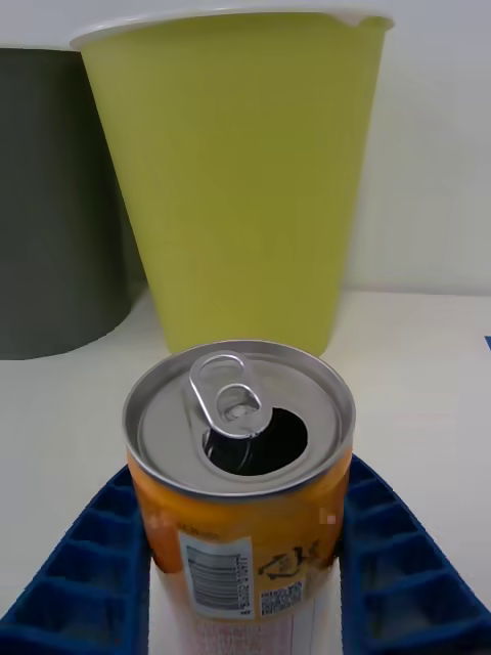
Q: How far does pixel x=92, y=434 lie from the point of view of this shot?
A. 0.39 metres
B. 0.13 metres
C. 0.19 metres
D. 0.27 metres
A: D.
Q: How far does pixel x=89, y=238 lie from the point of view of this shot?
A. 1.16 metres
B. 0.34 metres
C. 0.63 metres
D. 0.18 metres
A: B.
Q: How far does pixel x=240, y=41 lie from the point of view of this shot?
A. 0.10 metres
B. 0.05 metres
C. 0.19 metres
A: C.
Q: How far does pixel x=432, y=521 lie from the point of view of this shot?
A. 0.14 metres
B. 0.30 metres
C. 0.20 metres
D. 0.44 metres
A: C.
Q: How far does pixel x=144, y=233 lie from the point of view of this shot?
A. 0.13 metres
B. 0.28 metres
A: B.
